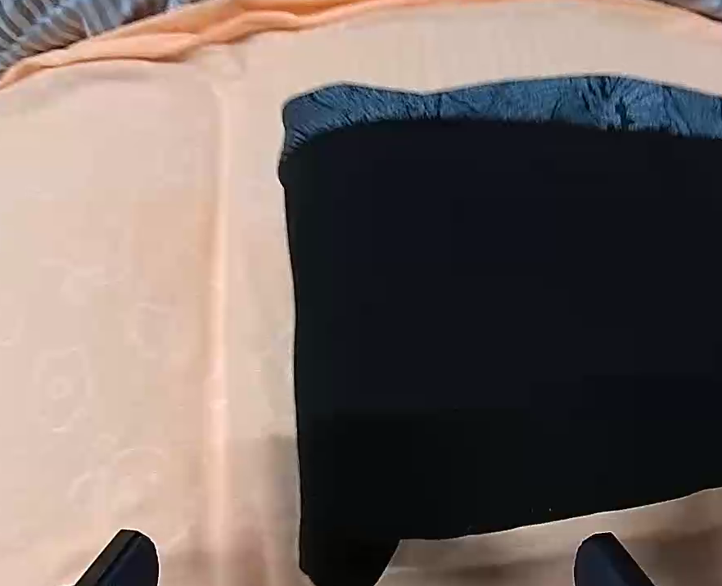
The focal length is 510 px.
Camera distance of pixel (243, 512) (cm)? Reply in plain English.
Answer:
23.3cm or so.
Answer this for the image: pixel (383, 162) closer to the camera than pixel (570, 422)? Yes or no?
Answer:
no
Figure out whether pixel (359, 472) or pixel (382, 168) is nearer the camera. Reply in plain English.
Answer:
Pixel (359, 472) is closer to the camera.
